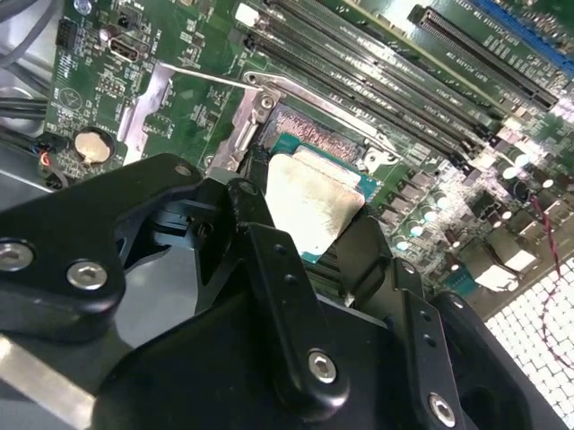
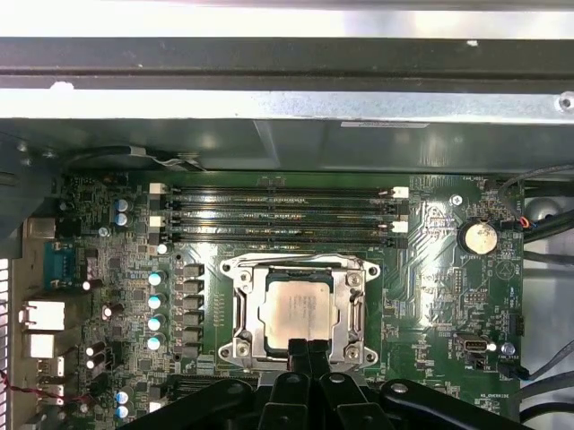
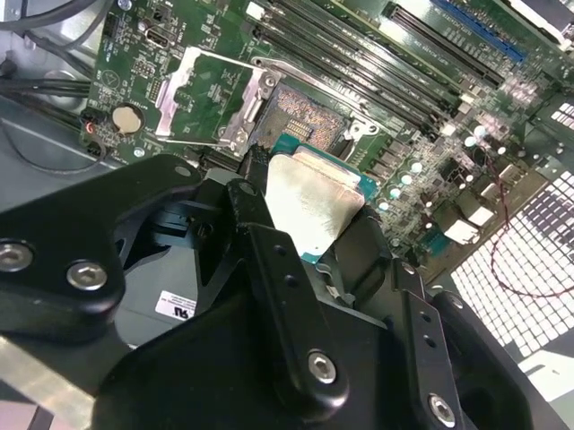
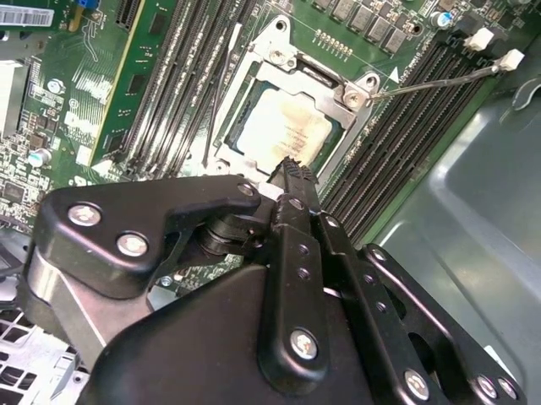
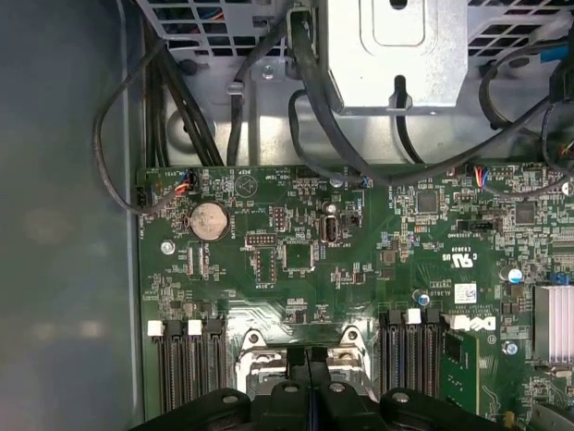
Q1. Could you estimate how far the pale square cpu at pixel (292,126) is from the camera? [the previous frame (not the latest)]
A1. around 183 mm

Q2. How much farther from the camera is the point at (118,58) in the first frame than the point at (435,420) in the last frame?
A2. 89 mm

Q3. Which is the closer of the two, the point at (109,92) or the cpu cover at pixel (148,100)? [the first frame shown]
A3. the cpu cover at pixel (148,100)

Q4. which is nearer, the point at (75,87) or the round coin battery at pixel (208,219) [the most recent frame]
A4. the point at (75,87)

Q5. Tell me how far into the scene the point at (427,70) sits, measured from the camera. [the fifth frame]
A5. around 124 mm

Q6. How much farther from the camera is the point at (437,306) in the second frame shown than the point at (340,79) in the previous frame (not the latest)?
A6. 53 mm

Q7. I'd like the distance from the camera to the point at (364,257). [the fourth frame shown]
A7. around 118 mm

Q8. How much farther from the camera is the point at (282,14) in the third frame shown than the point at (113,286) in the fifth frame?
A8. 39 mm

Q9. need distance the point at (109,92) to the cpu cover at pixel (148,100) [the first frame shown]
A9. around 62 mm

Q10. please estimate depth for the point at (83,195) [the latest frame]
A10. around 150 mm

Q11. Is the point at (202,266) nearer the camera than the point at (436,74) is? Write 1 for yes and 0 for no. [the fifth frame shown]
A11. 0

